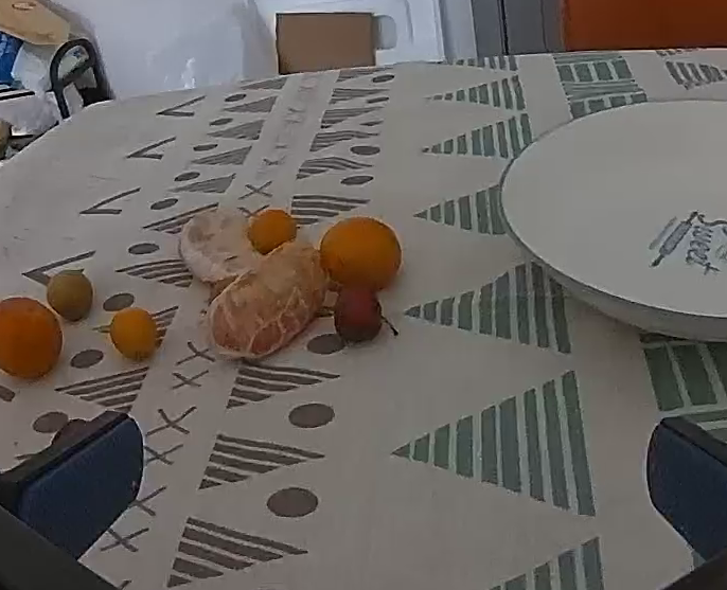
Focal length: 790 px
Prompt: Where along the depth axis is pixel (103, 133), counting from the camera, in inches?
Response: That's 25 in.

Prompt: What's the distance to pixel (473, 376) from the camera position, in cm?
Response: Roughly 33 cm from the viewpoint.

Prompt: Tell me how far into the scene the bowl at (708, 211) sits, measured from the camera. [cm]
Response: Depth: 38 cm.

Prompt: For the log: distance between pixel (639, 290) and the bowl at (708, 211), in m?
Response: Best guess: 0.08 m.

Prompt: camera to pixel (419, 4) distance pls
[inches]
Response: Estimated at 68 in.

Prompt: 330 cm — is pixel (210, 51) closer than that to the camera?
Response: Yes

